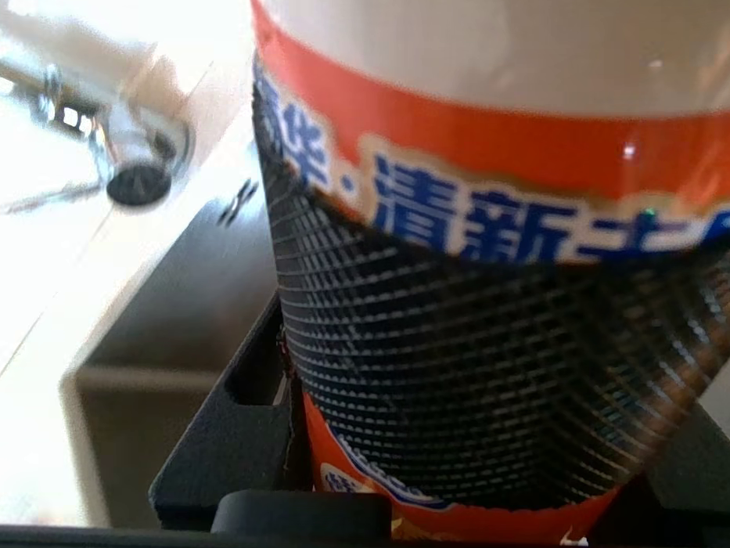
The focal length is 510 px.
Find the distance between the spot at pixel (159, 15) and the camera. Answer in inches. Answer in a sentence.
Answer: The camera sees the spot at pixel (159, 15) at a depth of 16.4 inches.
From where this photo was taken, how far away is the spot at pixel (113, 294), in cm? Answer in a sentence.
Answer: The estimated depth of the spot at pixel (113, 294) from the camera is 50.0 centimetres.
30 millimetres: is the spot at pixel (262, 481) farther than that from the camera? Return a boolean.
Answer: true
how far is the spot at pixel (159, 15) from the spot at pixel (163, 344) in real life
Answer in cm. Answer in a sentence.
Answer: Between the spot at pixel (163, 344) and the spot at pixel (159, 15), the distance is 30.8 centimetres.
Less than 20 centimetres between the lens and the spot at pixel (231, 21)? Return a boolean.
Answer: false
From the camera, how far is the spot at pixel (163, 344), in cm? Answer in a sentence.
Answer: Measured from the camera, the spot at pixel (163, 344) is 53.4 centimetres away.
